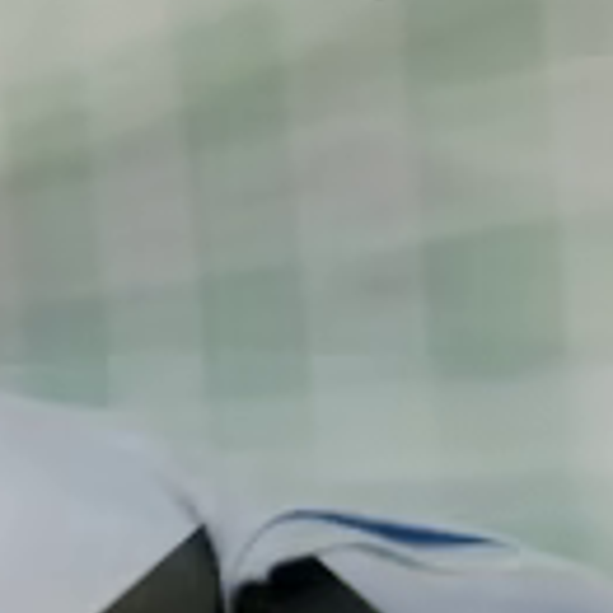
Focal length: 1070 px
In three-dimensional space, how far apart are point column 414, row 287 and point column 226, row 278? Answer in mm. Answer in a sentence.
It's about 63 mm.
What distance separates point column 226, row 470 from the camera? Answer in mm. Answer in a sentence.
Point column 226, row 470 sits about 337 mm away.
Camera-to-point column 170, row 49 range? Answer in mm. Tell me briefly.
340 mm or so.
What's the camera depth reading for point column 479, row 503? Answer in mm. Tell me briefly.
Estimated at 293 mm.
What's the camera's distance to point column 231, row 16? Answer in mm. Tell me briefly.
About 329 mm from the camera.
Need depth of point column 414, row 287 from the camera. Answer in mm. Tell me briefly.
Close to 300 mm.
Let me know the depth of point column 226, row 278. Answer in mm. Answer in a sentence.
I'd estimate 331 mm.
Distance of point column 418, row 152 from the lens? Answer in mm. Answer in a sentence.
Point column 418, row 152 sits about 299 mm away.
